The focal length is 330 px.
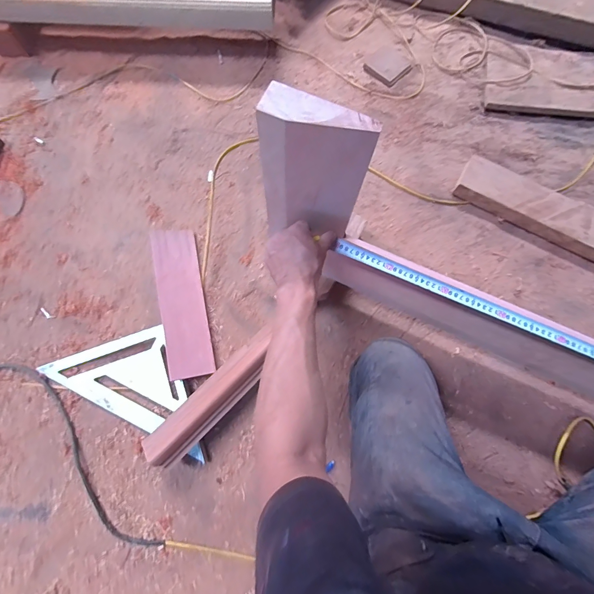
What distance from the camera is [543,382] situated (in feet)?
2.341

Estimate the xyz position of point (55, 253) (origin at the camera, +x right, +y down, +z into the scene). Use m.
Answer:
(-0.586, -0.105, 0.808)

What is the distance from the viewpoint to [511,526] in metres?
0.418

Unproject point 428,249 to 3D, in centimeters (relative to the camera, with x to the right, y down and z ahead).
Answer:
(31.0, -11.2, 78.9)

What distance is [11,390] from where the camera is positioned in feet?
2.354

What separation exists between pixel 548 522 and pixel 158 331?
752 millimetres

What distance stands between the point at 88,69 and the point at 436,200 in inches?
41.55

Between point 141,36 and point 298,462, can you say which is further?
point 141,36

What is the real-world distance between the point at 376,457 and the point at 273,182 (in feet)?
1.364

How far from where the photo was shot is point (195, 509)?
0.668 m

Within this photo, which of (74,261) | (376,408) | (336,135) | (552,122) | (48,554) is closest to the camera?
(336,135)

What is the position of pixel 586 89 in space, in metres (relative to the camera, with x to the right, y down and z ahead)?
(0.783, -0.561, 0.903)

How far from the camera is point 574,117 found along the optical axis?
0.892 meters

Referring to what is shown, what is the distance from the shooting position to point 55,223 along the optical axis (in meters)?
0.826

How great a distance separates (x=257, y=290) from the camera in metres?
0.775

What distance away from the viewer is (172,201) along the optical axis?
84.9cm

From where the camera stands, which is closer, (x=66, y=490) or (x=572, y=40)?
(x=66, y=490)

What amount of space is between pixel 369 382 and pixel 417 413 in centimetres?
8.8

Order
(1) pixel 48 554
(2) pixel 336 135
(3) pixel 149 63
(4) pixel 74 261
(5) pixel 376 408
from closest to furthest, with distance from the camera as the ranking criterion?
(2) pixel 336 135 → (5) pixel 376 408 → (1) pixel 48 554 → (4) pixel 74 261 → (3) pixel 149 63

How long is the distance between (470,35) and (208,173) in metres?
0.864

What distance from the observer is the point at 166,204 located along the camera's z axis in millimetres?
844

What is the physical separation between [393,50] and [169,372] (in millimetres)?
1067

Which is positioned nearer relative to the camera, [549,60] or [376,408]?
[376,408]
